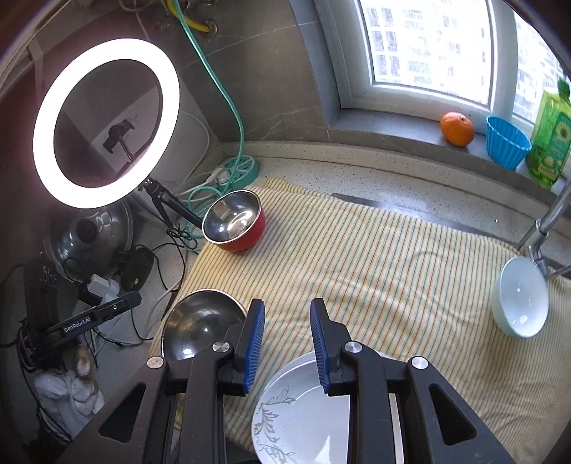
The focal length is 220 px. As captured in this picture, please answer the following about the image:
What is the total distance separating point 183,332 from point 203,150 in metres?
0.513

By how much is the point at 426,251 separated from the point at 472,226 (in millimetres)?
148

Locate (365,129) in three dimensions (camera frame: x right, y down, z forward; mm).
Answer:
(165, -247, 389)

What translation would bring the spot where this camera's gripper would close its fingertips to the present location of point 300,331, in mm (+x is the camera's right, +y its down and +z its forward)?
(18, 77, 156)

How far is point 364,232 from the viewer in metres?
0.334

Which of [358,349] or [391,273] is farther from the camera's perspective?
[391,273]

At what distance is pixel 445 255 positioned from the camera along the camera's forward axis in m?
0.271

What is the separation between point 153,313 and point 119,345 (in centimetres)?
15.0

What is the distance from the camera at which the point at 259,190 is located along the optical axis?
451 mm

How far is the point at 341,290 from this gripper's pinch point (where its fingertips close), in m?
0.179

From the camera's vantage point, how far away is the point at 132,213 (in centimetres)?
55.1

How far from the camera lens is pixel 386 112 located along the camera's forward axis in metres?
0.405

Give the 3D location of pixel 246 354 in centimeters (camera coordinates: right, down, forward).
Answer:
(-1.5, 3.9, 7.4)

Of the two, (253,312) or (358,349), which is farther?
(253,312)

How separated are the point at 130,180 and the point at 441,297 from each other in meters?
0.507

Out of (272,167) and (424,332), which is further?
(272,167)

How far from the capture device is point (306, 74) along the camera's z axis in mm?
320

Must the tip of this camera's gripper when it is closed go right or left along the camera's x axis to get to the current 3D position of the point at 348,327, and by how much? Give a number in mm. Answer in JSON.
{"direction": "right", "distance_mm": 80}

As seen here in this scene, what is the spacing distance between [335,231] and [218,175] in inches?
12.54

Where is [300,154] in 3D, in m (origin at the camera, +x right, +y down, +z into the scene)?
(0.034, -0.231, 0.506)

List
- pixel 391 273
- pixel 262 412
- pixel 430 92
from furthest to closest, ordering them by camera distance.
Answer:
pixel 430 92, pixel 391 273, pixel 262 412

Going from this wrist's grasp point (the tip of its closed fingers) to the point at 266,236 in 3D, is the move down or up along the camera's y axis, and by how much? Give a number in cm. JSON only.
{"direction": "up", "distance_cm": 5.6}

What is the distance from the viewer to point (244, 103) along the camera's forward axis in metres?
0.440

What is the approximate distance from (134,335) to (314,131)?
62.5 centimetres

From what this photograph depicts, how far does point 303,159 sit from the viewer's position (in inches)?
20.29

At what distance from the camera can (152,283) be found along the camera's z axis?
0.457m

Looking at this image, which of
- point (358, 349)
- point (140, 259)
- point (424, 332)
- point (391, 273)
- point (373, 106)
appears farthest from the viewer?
point (140, 259)
